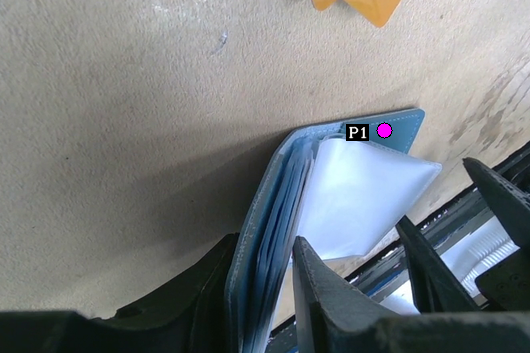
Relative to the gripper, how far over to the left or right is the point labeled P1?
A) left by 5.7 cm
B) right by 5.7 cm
B) right by 5.7 cm
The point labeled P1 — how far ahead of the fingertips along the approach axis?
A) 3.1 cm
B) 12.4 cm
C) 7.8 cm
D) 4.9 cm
D) 4.9 cm
